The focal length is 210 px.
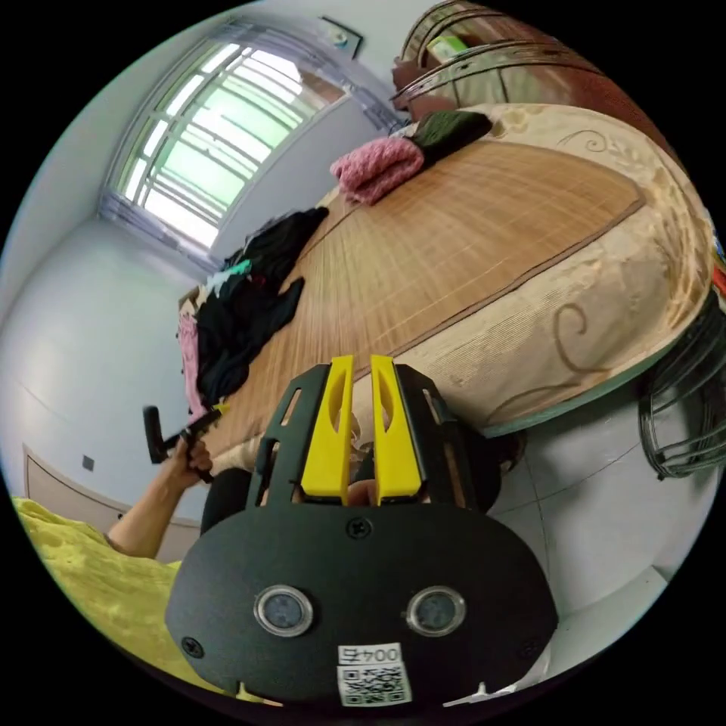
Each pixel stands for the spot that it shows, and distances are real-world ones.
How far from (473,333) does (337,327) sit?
0.29 metres

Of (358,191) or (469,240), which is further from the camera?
(358,191)

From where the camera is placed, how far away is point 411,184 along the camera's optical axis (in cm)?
55.6

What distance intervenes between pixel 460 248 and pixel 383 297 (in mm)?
167

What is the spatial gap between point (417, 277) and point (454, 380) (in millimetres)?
203

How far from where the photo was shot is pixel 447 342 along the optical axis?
260 mm

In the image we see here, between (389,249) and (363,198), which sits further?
(363,198)

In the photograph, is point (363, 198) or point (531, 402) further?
point (363, 198)

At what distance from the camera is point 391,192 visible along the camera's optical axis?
24.61 inches

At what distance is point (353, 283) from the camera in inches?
19.31

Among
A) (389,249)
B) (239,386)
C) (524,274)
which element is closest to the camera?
(524,274)

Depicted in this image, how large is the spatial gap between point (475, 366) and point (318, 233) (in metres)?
1.08

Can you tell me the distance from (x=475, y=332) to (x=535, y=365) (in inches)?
3.62

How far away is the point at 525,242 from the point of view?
0.22m

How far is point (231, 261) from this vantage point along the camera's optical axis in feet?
3.22

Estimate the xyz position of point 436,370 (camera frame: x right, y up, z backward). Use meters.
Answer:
(0.096, -0.001, -0.261)

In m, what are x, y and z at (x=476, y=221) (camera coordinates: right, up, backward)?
(0.215, 0.278, -0.305)

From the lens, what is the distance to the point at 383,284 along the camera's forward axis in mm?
402

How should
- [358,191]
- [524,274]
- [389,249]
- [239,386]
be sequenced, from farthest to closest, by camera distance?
[239,386] > [358,191] > [389,249] > [524,274]

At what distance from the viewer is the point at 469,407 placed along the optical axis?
0.878 feet

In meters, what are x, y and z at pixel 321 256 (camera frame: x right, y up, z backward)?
(-0.163, 0.446, -0.754)

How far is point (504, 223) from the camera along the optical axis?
0.26 meters

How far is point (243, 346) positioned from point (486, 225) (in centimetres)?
89.9
